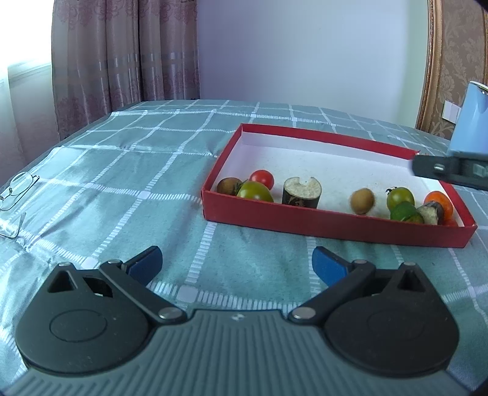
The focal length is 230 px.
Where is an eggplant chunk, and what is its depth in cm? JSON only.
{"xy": [302, 196], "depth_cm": 18.5}
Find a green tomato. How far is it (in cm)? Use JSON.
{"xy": [399, 197], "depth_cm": 20.1}
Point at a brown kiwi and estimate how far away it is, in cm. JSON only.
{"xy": [362, 201], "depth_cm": 21.0}
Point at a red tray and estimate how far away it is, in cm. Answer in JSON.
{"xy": [336, 224], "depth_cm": 17.7}
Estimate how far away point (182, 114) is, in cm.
49.6
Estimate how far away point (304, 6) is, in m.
0.788
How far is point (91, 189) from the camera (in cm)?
24.6
